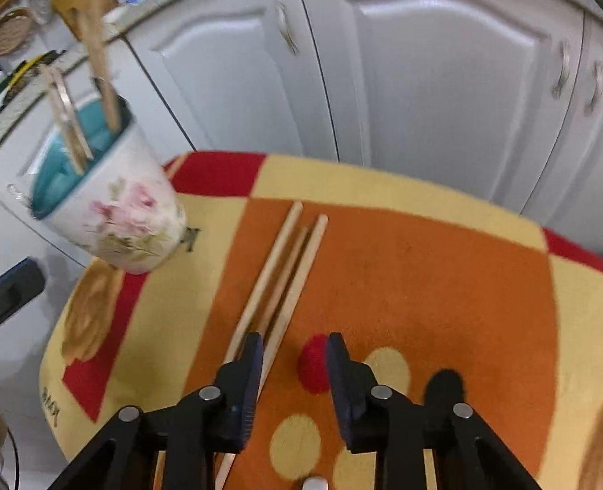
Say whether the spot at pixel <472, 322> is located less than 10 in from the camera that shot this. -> yep
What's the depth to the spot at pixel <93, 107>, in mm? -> That's 173 mm.
